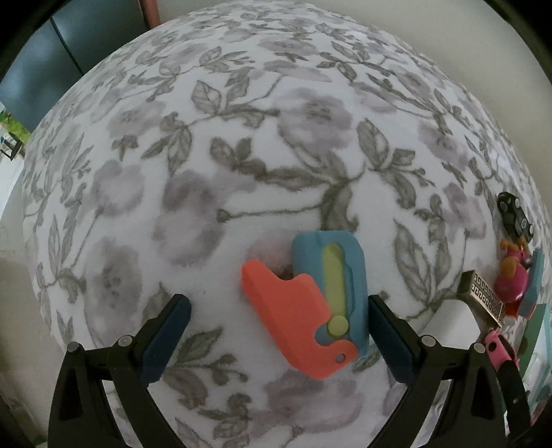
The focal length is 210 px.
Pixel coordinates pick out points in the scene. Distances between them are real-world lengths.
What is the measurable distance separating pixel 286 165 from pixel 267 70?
0.121 m

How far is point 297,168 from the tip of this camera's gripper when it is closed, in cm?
8.1

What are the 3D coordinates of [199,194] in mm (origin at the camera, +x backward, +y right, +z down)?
(-127, -48, -27)

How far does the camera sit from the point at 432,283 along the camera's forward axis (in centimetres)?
11.6

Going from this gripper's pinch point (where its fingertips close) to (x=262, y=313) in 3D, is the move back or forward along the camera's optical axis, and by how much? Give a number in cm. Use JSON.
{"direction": "back", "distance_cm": 3.3}

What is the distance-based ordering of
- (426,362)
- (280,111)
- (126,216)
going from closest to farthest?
1. (426,362)
2. (126,216)
3. (280,111)

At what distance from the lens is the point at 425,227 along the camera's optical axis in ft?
0.412

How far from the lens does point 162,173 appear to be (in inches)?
5.13

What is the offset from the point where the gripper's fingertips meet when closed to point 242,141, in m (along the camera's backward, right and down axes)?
(-0.006, -0.023, -0.102)

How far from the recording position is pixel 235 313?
0.110 meters

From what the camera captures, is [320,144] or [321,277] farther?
[320,144]

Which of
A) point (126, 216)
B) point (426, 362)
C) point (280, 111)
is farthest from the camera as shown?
point (280, 111)

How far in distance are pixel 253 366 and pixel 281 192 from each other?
0.104 m

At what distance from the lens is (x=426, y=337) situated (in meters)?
0.064

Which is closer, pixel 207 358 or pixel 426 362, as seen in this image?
pixel 426 362

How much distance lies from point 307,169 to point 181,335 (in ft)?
0.409

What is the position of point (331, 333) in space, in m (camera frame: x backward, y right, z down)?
(-0.091, 0.027, 0.046)

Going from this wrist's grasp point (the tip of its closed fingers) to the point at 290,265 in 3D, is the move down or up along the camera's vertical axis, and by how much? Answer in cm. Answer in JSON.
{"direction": "up", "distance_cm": 1.9}

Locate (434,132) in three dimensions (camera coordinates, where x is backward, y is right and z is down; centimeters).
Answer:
(-15.0, 16.2, -10.7)

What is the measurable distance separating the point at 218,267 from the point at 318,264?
0.056m

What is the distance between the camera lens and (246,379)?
0.101 m

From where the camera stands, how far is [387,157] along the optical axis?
0.138m

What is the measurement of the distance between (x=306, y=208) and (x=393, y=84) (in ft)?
0.656

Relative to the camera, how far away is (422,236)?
12.4cm

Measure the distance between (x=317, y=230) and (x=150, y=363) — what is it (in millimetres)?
110

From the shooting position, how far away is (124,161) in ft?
0.437

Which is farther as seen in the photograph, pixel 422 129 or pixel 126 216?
pixel 422 129
